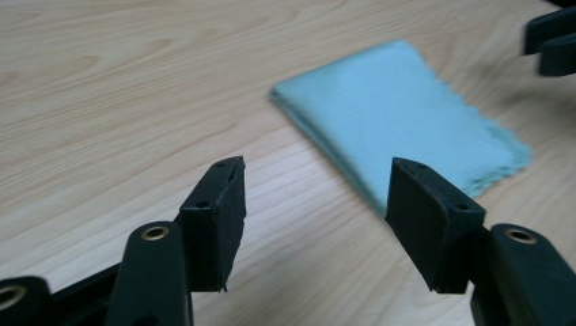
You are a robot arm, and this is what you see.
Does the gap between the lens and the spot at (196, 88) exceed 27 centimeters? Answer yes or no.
No.

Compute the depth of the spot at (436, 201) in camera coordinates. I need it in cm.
Roughly 7.3 centimeters.

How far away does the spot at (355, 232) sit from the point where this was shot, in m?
Roughly 0.144 meters.

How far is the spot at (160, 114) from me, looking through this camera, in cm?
Roughly 17.0 centimeters.

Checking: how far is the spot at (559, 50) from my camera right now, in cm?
Roughly 18.2 centimeters.

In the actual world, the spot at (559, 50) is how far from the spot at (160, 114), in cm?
Roughly 24.5 centimeters.

